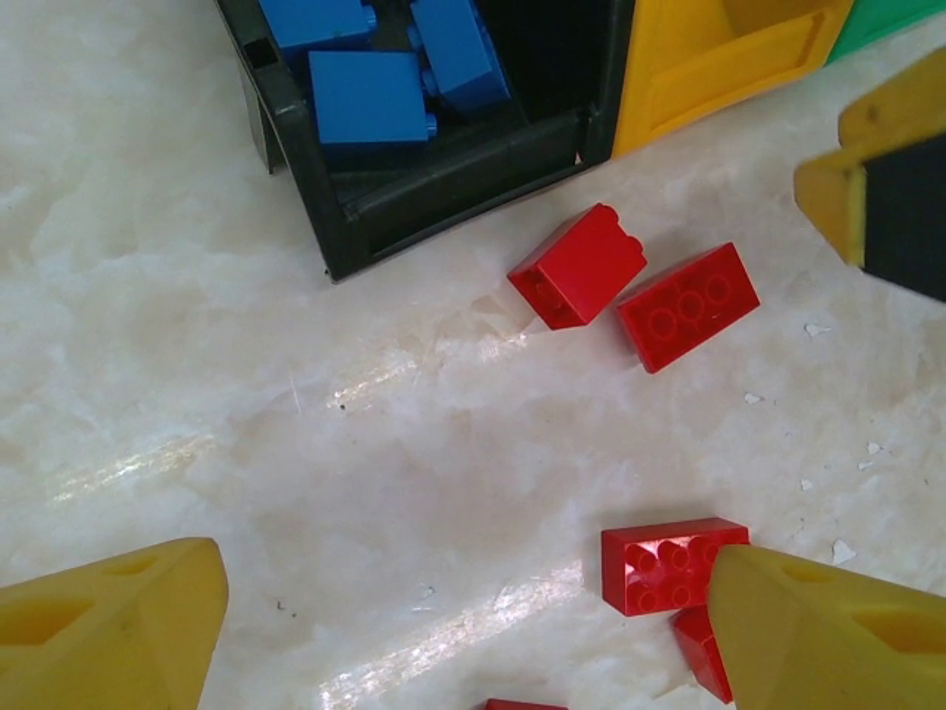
(1) Before the grasp: does the red lego at column 569, row 280 fit within a 0.1 m grip aperture? Reply YES or NO.
Solution: YES
